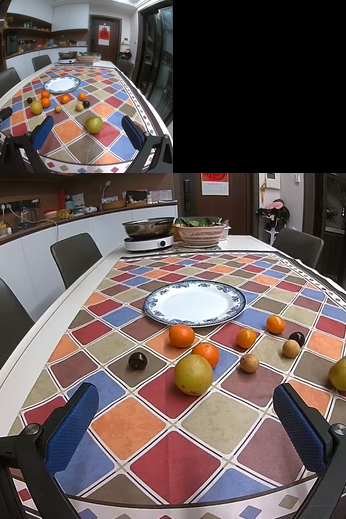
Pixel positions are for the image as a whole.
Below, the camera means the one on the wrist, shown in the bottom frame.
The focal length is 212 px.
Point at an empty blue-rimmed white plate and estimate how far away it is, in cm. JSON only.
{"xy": [224, 288], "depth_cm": 50.7}
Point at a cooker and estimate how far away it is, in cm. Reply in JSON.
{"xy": [148, 236], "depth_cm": 93.1}
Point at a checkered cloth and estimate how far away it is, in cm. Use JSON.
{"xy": [153, 421], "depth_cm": 22.5}
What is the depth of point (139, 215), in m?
1.888
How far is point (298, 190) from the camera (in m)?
1.632
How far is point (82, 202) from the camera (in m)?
1.940
